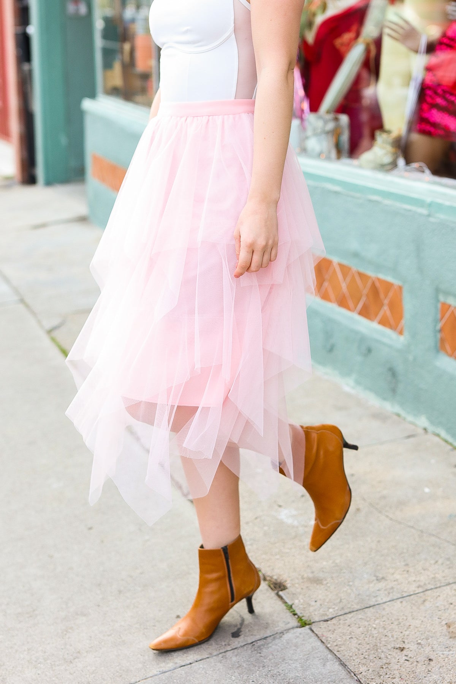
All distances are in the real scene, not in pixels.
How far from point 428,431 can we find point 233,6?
2.03 m

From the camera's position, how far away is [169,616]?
2248 mm

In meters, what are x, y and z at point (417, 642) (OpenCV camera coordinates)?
(0.49, 0.78, 2.08)

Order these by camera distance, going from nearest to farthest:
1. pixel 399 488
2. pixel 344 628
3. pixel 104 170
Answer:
pixel 344 628 → pixel 399 488 → pixel 104 170

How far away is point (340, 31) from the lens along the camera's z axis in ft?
13.9

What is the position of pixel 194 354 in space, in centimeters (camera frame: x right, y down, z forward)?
(-8, 3, 185)

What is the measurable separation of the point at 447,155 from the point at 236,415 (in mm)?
2228

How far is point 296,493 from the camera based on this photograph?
2.88 m

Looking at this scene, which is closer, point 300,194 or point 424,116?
point 300,194

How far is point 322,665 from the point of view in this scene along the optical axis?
202 cm

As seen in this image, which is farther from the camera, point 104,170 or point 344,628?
point 104,170

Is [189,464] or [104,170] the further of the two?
[104,170]

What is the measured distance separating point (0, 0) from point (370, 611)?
35.2 feet

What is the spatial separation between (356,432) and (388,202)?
0.97 meters

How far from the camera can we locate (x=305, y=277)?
6.75 feet

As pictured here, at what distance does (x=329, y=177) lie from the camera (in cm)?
373

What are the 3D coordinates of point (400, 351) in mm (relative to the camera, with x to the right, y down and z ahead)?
(728, 41, 3359)

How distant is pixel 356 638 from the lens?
2105 millimetres

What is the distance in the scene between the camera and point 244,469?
2094mm

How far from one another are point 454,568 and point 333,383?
4.92 ft

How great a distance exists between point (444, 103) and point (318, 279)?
39.1 inches

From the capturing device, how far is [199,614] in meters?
2.08

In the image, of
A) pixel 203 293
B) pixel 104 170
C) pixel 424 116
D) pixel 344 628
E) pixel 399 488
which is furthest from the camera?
pixel 104 170
